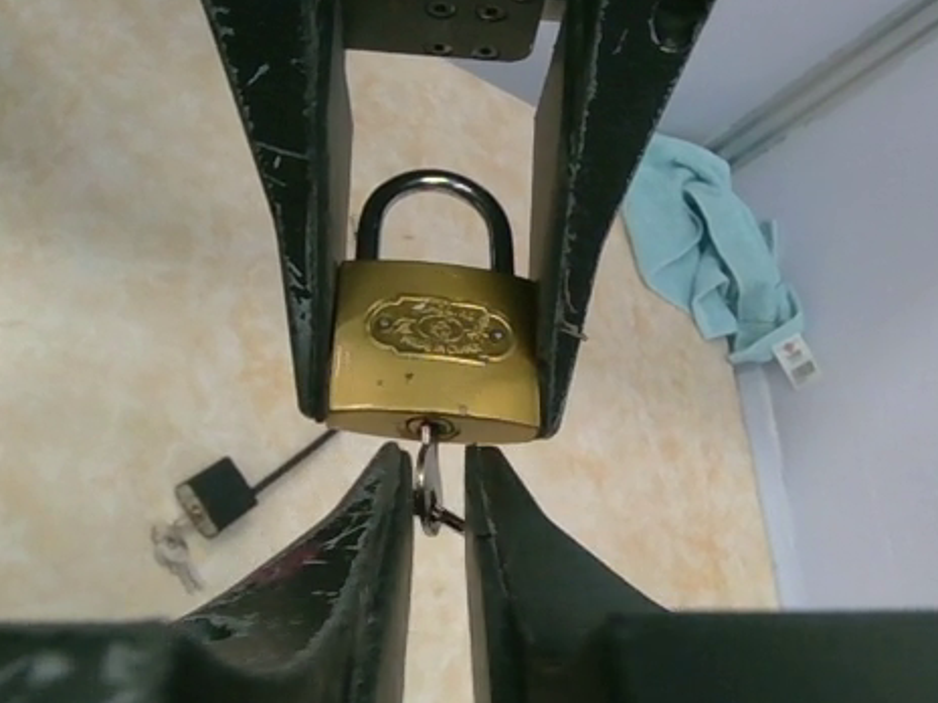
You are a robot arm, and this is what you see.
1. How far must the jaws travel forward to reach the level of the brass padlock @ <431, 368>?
1.2 cm
